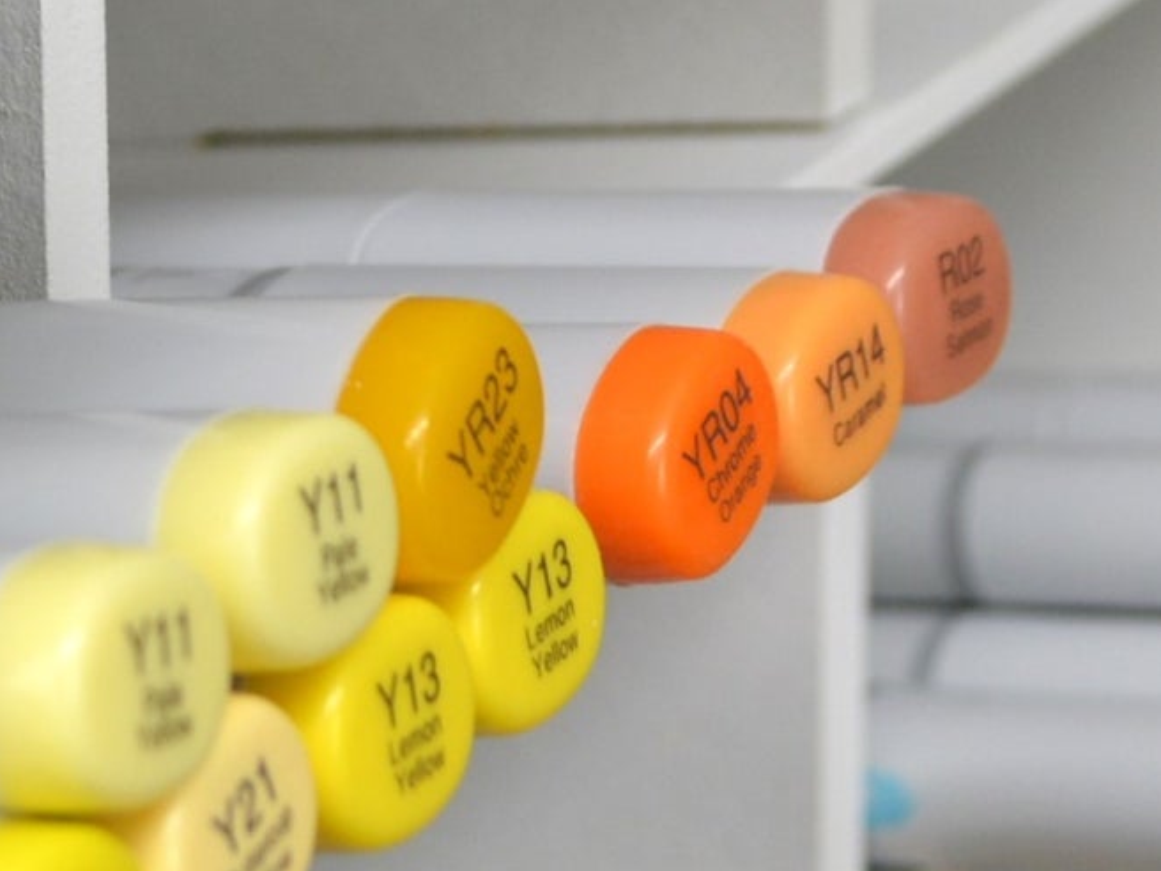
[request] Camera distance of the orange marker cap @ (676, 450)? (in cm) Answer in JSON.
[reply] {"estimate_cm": 45.5}
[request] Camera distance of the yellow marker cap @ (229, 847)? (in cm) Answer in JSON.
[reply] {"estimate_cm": 40.5}
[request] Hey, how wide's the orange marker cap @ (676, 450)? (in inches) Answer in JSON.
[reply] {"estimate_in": 0.6}
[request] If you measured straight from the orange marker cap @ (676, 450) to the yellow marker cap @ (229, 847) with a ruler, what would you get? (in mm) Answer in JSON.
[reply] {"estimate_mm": 58}
